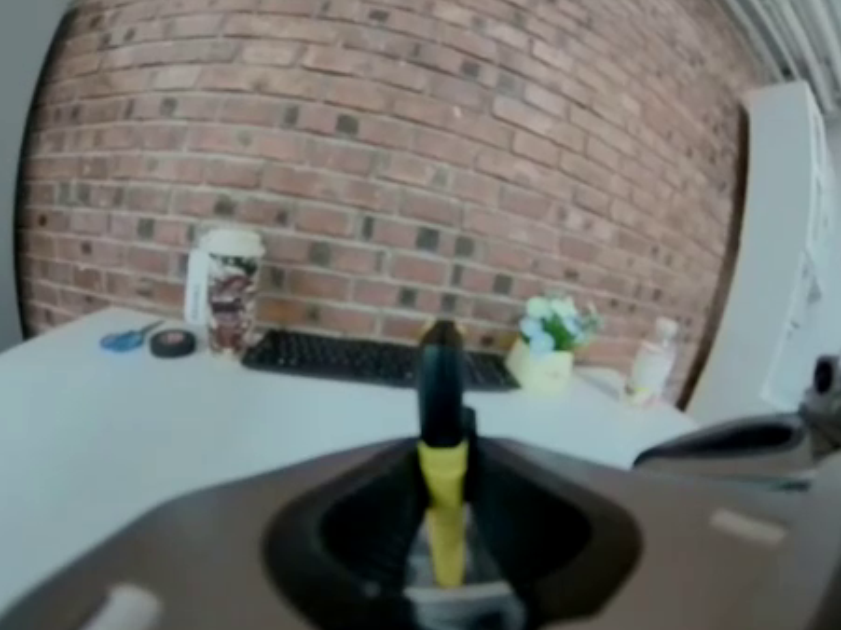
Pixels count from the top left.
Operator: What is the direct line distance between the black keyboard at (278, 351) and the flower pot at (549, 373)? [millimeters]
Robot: around 450mm
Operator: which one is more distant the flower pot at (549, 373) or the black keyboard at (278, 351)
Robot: the flower pot
